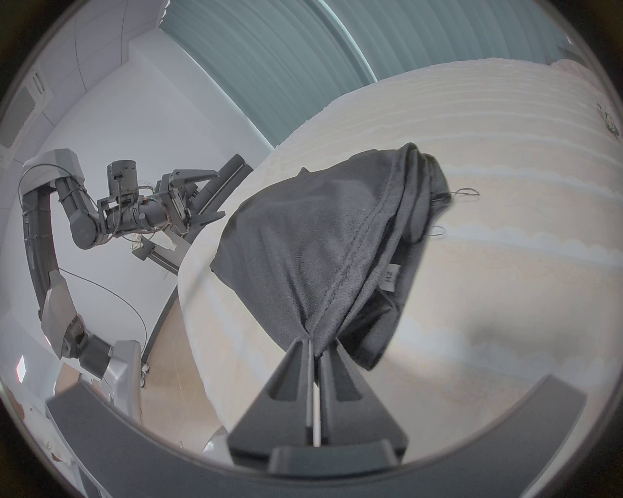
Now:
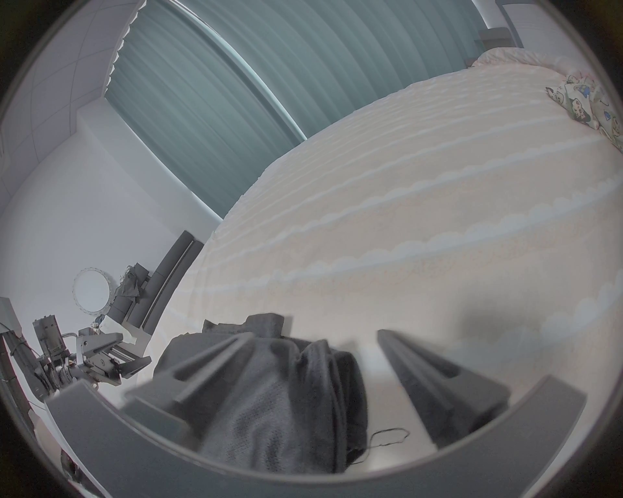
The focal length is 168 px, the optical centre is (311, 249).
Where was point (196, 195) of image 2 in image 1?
[252, 122]
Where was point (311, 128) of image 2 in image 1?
[384, 73]
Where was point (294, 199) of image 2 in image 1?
[376, 114]
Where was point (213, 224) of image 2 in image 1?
[266, 151]
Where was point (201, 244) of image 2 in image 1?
[250, 169]
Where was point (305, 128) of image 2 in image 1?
[378, 72]
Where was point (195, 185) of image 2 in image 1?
[252, 112]
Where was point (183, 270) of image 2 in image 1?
[230, 190]
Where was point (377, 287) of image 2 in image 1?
[447, 144]
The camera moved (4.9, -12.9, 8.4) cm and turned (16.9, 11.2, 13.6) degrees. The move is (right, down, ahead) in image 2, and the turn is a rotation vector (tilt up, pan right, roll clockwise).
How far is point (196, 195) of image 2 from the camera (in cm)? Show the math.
In image 1: (252, 122)
Lens distortion: too large to triangulate
Depth ~ 188.8 cm
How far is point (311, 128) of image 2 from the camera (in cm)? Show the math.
In image 1: (384, 73)
Lens distortion: too large to triangulate
Depth ~ 115.6 cm
